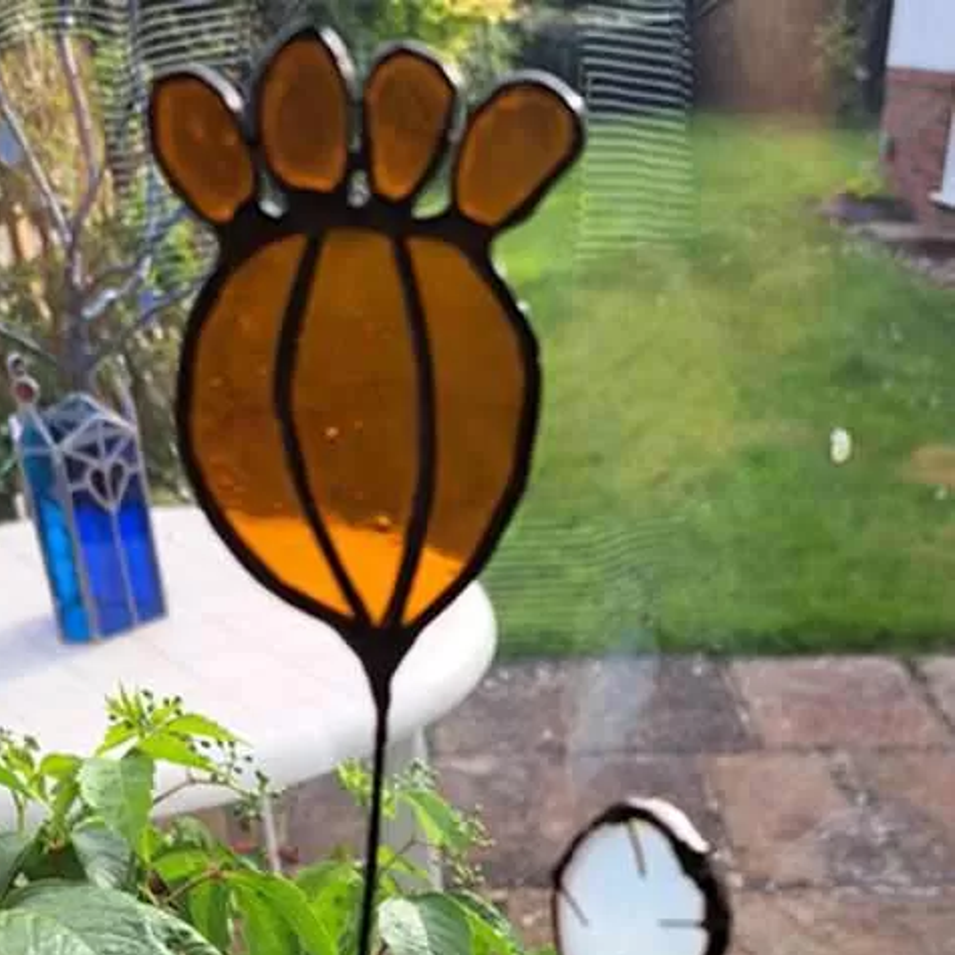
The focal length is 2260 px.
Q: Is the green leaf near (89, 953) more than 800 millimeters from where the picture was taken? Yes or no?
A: yes
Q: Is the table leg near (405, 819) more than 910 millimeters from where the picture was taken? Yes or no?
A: yes
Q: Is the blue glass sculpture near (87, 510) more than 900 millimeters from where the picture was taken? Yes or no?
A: yes
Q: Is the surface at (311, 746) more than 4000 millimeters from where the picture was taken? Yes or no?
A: no
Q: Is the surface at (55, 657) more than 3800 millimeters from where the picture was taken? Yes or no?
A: no
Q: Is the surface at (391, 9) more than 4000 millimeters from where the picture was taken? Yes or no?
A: no
